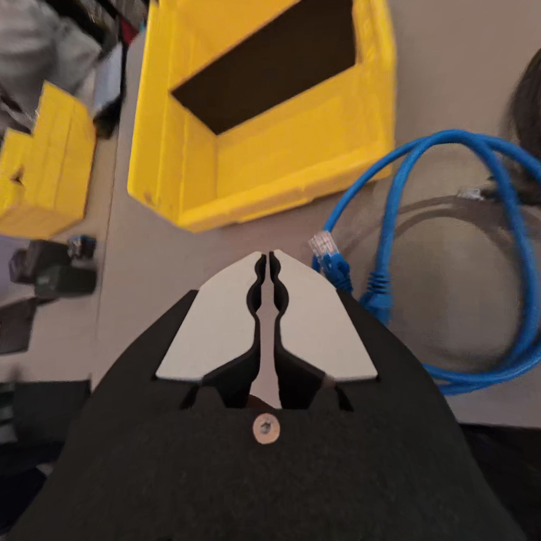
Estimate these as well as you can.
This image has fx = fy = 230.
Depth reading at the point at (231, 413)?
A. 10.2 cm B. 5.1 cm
B. 5.1 cm
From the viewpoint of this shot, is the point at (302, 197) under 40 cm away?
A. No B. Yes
B. Yes
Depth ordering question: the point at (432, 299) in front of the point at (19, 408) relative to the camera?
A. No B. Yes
B. Yes
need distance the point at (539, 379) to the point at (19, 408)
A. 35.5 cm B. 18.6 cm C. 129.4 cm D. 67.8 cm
C. 129.4 cm
